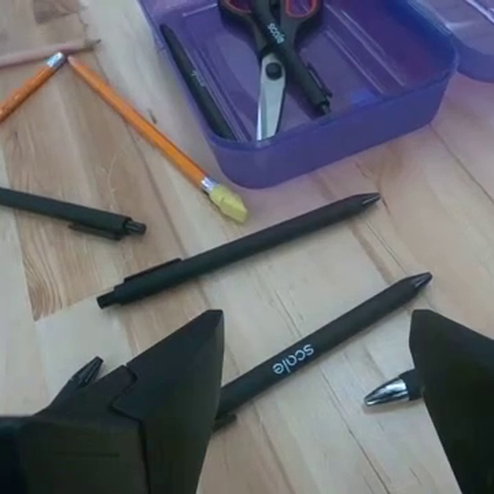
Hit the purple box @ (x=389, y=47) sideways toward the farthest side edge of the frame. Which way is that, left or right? Left
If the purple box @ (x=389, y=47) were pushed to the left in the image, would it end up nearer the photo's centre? Yes
